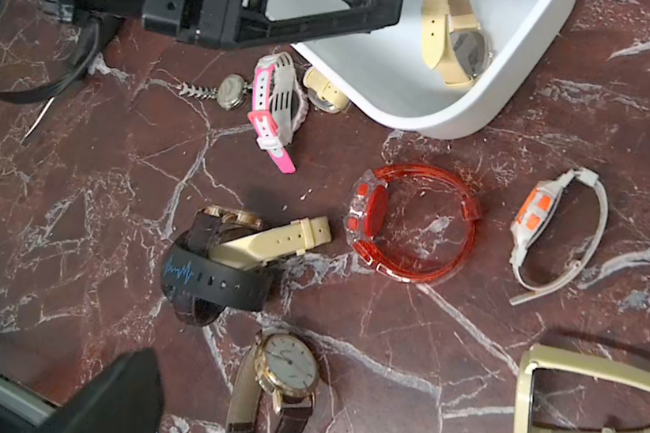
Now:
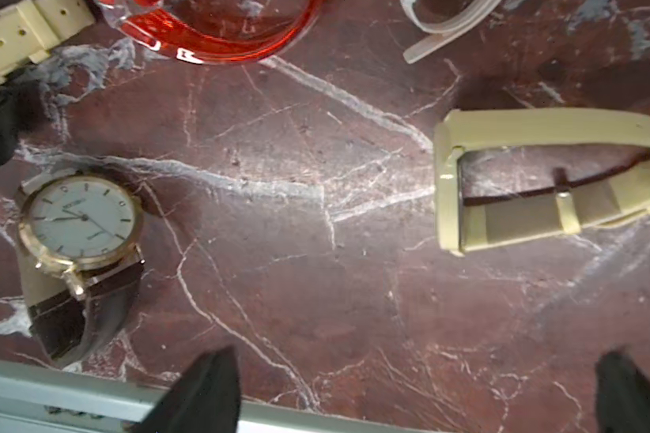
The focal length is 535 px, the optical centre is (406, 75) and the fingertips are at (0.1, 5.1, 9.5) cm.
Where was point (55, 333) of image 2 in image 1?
out of view
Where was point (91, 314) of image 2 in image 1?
[275, 432]
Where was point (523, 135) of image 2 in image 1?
[576, 365]
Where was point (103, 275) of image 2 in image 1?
[292, 404]
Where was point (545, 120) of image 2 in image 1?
[593, 362]
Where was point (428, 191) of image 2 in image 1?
[513, 409]
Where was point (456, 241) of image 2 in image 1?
out of view
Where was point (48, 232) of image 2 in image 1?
[270, 361]
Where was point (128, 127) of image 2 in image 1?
[327, 313]
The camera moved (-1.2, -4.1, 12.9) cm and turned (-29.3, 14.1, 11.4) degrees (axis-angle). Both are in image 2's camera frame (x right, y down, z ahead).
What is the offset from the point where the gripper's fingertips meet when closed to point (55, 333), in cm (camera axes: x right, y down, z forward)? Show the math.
In image 1: out of view, so can't triangulate
Depth ≈ 21.6 cm
Right of the camera ≈ -14.2 cm
Down from the camera ≈ 9.8 cm
Offset = (right, down, depth) − fingertips = (-14.2, 9.8, 21.6) − (0.1, 5.1, 9.5) = (-14.3, 4.7, 12.1) cm
Between the fingers? no
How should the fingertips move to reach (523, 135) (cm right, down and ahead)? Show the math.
In image 1: (576, 365)
Lens distortion: small, but non-square pixels can throw off triangulation
Depth ≈ 15.3 cm
Right of the camera = (x − centre x) × depth ÷ focal length = (523 − 406) × 15.3 ÷ 535 = 3.3 cm
Down from the camera = (y − centre y) × depth ÷ focal length = (135 − 75) × 15.3 ÷ 535 = 1.7 cm
Offset = (right, down, depth) − fingertips = (3.3, 1.7, 15.3) − (0.1, 5.1, 9.5) = (3.2, -3.4, 5.8) cm
Between the fingers? no
